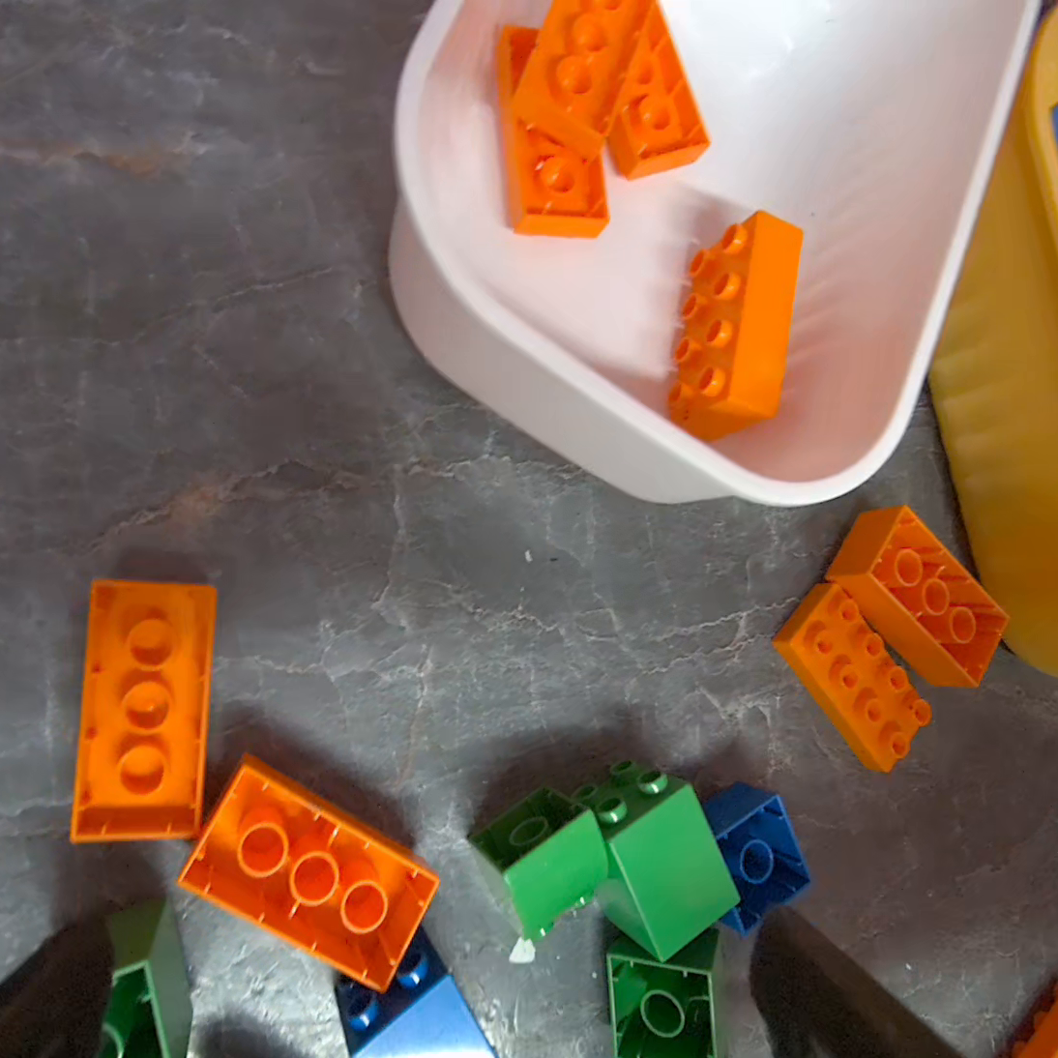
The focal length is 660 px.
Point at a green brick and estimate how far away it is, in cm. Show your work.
Location: (539, 848)
Edges: (498, 891), (598, 824)
Size in pixels = sqrt((598 - 498)**2 + (891 - 824)**2) = 120 px
True size ~ 3.4 cm
Distance from the camera = focal length * true size / size in pixels = 660 * 3.4 / 120 = 18.7 cm
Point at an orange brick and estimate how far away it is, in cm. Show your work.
Location: (287, 860)
Edges: (211, 818), (416, 929)
Size in pixels = sqrt((416 - 211)**2 + (929 - 818)**2) = 233 px
True size ~ 6.4 cm
Distance from the camera = focal length * true size / size in pixels = 660 * 6.4 / 233 = 18.1 cm
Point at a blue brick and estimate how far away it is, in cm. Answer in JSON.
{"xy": [745, 815], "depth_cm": 21.4}
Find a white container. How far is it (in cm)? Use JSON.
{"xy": [855, 99], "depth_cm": 26.2}
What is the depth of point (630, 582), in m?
0.234
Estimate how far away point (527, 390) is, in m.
0.182
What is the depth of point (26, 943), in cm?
17.8
